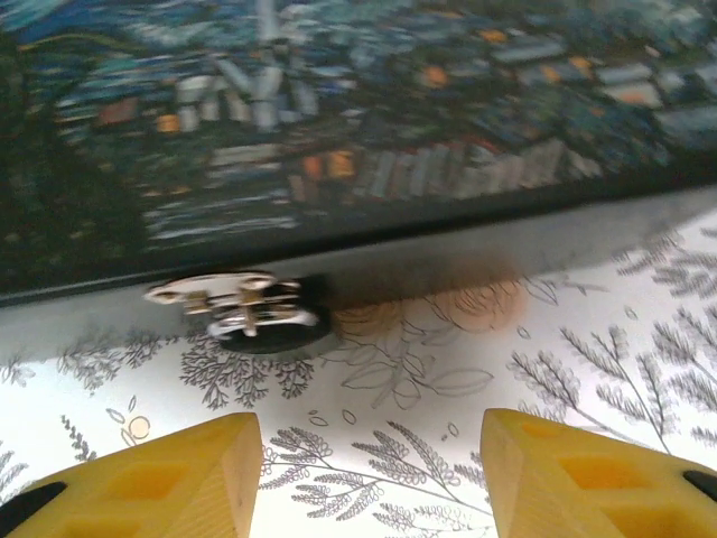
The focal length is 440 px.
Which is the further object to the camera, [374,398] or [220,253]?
[374,398]

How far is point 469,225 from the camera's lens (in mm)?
71

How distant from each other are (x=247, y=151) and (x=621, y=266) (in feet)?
0.451

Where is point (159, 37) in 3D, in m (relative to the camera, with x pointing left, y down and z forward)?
(0.038, -0.043, 0.081)

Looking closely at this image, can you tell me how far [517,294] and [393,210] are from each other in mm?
97

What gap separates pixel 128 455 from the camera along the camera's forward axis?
0.234 ft

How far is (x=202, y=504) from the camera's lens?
2.46 inches

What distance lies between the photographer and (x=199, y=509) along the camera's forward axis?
0.202ft

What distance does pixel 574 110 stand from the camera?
7.3 cm

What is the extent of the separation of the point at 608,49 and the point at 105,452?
0.180 metres

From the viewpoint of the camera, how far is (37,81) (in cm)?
8.0

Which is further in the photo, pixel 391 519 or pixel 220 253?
pixel 391 519

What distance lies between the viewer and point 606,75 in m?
0.075

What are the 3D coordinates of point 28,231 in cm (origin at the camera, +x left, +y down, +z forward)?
(5.7, -0.7, 7.3)

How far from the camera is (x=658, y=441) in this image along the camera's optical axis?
140 millimetres

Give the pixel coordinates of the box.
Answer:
[359, 123]

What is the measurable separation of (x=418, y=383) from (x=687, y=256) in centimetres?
10.6

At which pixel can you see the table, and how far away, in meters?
[583,325], 0.149 meters
